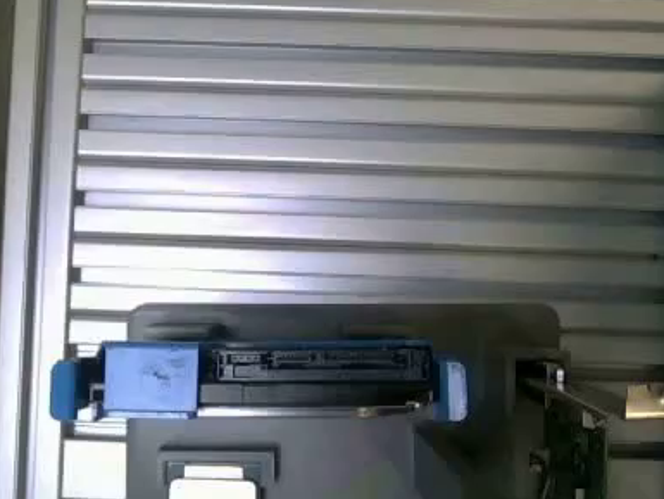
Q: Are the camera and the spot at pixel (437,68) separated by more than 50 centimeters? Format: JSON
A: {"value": false}
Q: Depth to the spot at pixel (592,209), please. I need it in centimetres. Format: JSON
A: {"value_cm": 36.2}
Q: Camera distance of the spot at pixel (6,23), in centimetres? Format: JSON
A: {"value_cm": 120.7}
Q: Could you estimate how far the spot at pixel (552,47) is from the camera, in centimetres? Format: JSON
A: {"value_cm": 36.6}
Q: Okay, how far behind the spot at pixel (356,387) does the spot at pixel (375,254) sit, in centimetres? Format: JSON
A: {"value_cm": 16.3}
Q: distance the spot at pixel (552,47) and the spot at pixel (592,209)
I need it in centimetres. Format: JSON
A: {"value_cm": 8.8}
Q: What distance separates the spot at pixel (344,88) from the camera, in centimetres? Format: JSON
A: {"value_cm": 36.0}
